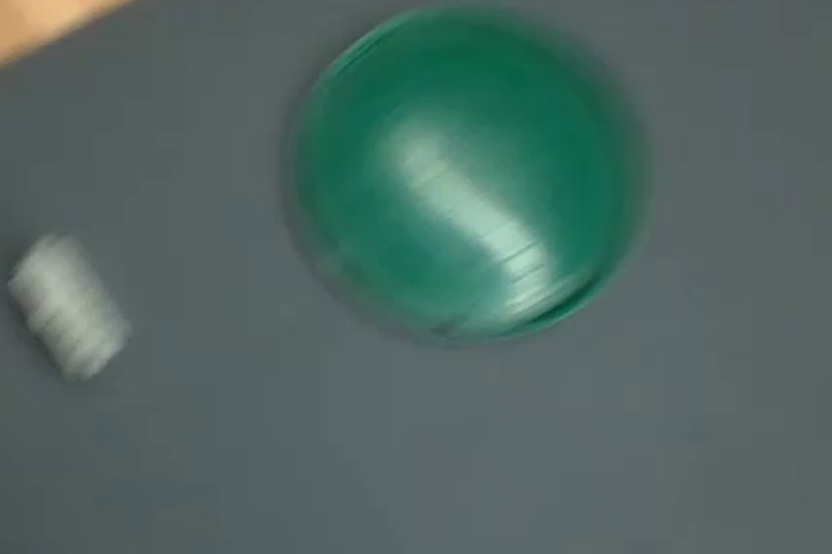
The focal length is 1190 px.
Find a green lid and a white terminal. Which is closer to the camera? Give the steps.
Green lid: pixel (462, 171), depth ≈ 30.5 cm
White terminal: pixel (67, 304), depth ≈ 27.0 cm
Comparison: 27.0 < 30.5
Answer: white terminal
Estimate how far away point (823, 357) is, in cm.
31.2
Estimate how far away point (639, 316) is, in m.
0.308
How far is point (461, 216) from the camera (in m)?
0.303
